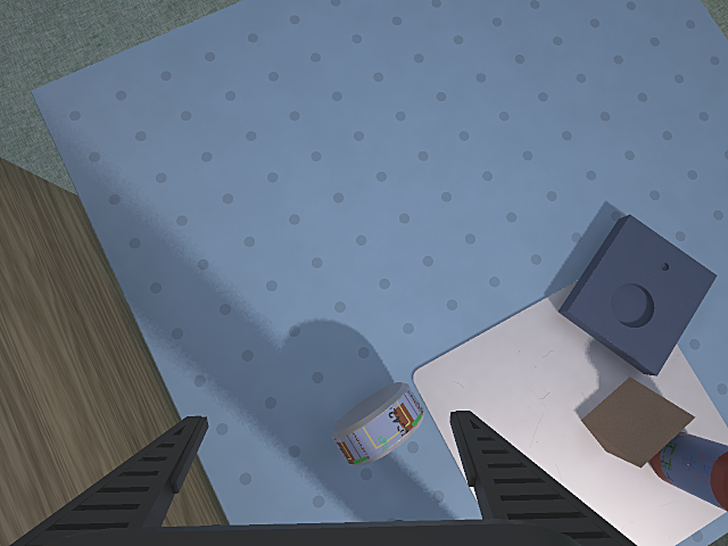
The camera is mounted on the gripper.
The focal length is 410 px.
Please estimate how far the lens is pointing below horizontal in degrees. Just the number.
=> 82
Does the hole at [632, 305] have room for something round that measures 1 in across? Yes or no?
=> yes
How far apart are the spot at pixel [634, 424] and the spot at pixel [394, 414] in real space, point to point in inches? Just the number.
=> 10
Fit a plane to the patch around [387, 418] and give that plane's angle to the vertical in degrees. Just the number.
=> 76
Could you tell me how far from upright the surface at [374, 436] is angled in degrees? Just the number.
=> 82
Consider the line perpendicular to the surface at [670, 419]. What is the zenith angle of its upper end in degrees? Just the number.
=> 52
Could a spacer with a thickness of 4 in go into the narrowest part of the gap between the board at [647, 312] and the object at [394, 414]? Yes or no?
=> yes
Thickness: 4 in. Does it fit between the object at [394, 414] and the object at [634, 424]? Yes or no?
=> yes
